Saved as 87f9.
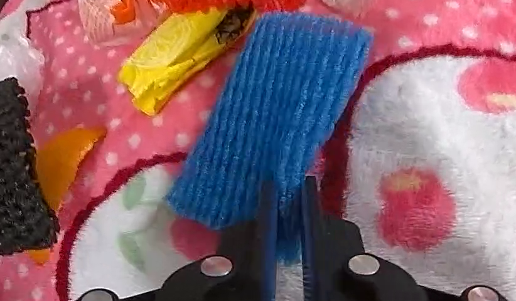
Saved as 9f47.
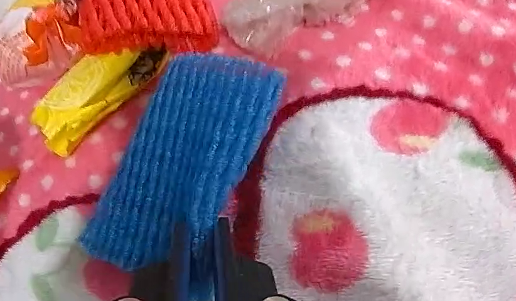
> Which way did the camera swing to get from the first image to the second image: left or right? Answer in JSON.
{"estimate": "right"}
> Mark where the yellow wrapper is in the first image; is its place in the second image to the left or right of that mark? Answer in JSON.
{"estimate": "left"}
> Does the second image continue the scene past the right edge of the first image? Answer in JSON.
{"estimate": "yes"}
